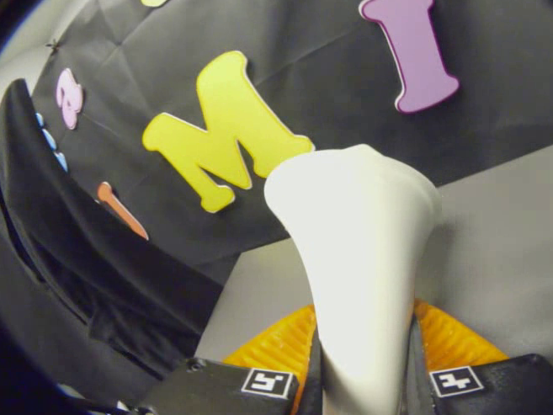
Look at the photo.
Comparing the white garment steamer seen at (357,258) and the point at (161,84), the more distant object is the point at (161,84).
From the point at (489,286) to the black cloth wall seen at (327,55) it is 48.8 centimeters.
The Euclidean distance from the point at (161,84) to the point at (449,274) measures 64.8 centimeters.
